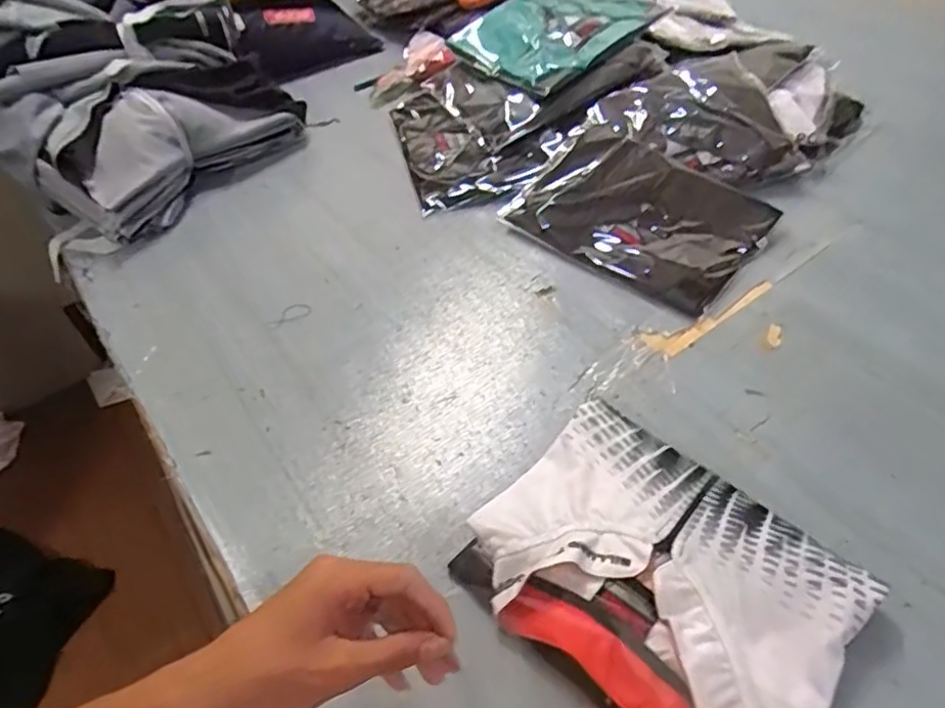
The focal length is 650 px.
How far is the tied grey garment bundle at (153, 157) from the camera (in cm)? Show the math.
Opposite edges: (54, 277), (304, 102)
Physical span ≈ 36.9 cm
Apparent span = √((304 − 54)² + (277 − 102)²) = 305 px
Distance = focal length × physical span / apparent span = 650 × 36.9 / 305 = 78.6 cm
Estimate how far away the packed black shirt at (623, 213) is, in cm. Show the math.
Opposite edges: (542, 171), (740, 267)
Physical span ≈ 23.5 cm
Apparent span = √((740 − 542)² + (267 − 171)²) = 220 px
Distance = focal length × physical span / apparent span = 650 × 23.5 / 220 = 69.4 cm
